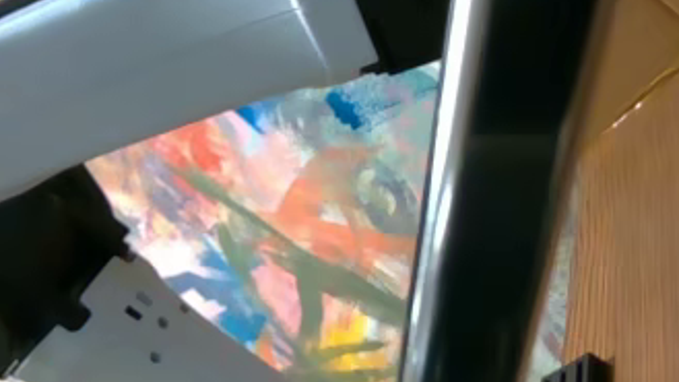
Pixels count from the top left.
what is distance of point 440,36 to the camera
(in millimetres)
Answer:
198 mm or so.
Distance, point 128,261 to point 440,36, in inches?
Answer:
I'd say 8.4 in.
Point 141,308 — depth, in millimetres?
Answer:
Maybe 330 mm.
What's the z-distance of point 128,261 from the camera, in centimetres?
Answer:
Roughly 34.3 cm.
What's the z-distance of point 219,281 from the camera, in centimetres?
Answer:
The depth is 129.1 cm.
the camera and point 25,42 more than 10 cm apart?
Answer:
Yes
